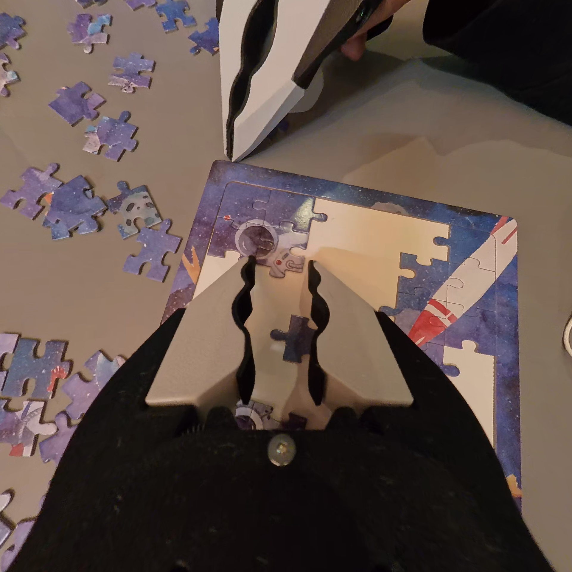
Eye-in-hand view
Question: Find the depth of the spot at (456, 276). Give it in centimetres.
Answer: 15.8

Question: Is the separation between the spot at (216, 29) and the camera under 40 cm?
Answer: Yes

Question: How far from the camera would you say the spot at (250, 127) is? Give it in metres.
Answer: 0.148

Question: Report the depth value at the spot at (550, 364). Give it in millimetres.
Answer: 147

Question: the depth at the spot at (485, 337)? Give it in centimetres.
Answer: 14.9

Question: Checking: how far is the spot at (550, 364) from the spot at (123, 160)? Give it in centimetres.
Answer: 31.1

